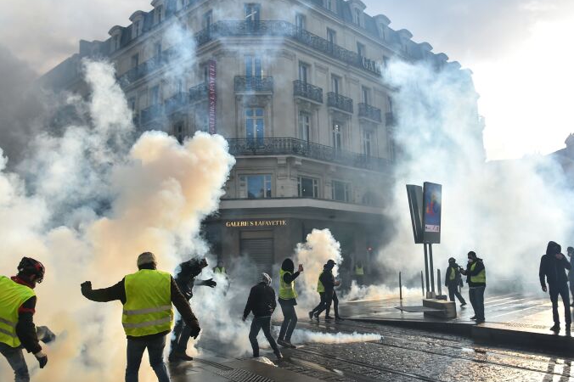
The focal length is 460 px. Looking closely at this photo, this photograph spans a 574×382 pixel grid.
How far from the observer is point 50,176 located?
1801 cm

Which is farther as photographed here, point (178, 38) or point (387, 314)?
point (178, 38)

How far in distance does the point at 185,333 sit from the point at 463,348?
196 inches

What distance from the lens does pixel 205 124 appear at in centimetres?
2414

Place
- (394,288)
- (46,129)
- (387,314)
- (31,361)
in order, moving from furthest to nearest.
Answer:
(394,288), (46,129), (387,314), (31,361)

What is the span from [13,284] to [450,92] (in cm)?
3272

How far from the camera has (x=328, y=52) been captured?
88.5 feet

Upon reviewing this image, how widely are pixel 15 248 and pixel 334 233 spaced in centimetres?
2059

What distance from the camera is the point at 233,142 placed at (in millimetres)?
23975

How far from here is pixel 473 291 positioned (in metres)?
10.6

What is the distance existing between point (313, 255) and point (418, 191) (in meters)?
7.92

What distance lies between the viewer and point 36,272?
16.1ft

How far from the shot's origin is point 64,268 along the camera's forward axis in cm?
675

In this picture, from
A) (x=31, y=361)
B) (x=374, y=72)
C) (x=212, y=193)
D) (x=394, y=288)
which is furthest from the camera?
(x=374, y=72)

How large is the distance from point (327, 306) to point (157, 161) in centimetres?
694

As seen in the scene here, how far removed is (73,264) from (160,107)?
794 inches

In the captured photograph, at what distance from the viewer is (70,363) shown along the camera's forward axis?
5521mm

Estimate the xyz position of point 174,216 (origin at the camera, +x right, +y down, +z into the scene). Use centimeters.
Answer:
(-174, 39, 736)

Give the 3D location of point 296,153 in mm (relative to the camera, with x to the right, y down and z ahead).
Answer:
(543, -1994, 24298)

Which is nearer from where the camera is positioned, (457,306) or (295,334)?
(295,334)

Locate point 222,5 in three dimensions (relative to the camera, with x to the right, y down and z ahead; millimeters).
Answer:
(-3386, -9792, 24632)

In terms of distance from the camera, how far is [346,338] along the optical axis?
9505mm

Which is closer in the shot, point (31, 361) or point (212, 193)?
point (31, 361)
